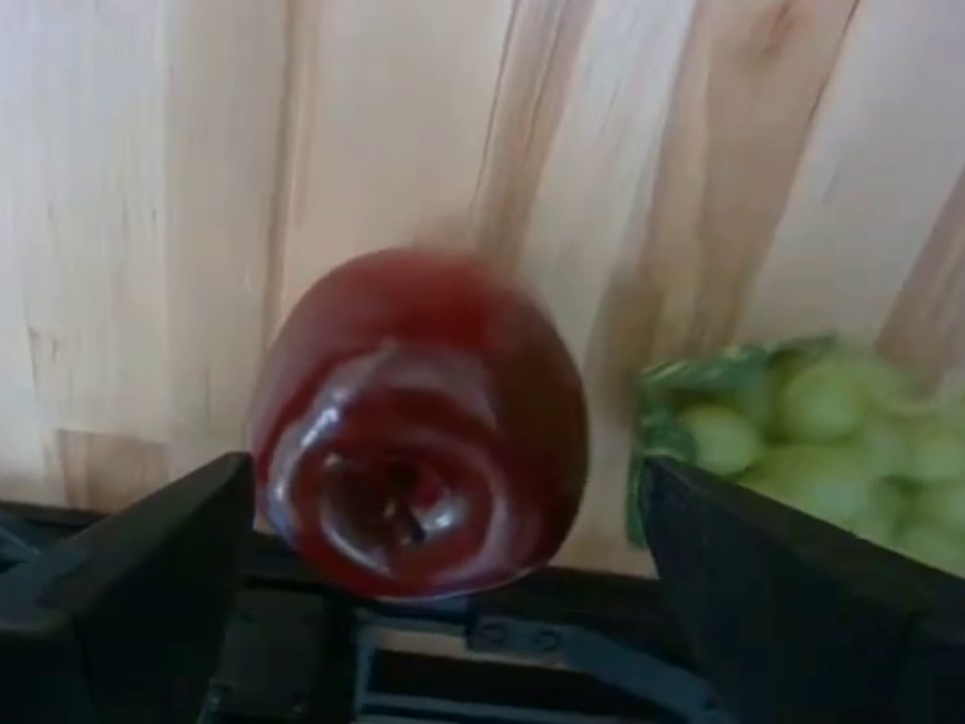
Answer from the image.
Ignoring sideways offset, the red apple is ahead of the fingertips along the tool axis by 4.1 cm.
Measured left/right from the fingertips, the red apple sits 0.4 cm left.
